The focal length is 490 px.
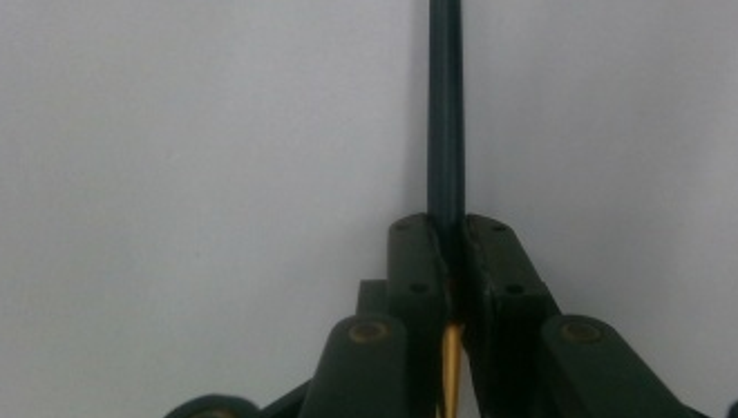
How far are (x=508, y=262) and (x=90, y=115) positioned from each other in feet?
0.321

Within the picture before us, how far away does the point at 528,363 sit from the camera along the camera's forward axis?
0.074 metres

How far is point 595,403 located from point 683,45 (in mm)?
95

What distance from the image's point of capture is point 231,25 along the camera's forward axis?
113 mm

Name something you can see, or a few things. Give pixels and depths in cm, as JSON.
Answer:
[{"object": "slim dark pencil", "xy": [443, 92], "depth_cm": 10.3}]

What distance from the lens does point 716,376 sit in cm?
10.9

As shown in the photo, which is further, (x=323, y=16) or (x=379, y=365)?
(x=323, y=16)

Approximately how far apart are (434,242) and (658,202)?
0.061 metres

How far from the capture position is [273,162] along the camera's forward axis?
0.113 metres

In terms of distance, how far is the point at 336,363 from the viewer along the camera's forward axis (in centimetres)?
6.2

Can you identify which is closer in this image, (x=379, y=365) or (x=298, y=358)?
(x=379, y=365)

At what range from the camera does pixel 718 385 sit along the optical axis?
0.109 meters

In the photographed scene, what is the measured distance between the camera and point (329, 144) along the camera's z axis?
11.2 centimetres

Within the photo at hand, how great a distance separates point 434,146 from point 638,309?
6.2 centimetres

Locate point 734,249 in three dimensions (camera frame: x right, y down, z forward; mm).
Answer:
(87, 10, 109)

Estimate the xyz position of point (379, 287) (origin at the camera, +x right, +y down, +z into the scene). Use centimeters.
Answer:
(0.2, 1.4, 8.4)

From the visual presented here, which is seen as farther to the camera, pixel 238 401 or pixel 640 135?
pixel 640 135

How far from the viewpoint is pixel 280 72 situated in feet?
0.370
